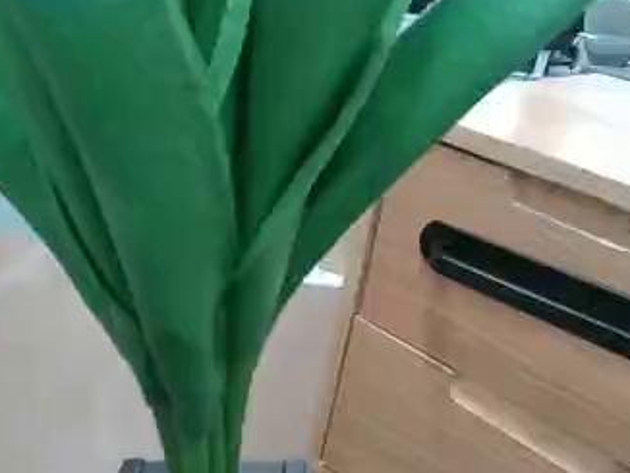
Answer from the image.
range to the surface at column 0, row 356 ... 28 inches
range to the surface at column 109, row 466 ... 24 inches
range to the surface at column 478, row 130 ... 19 inches
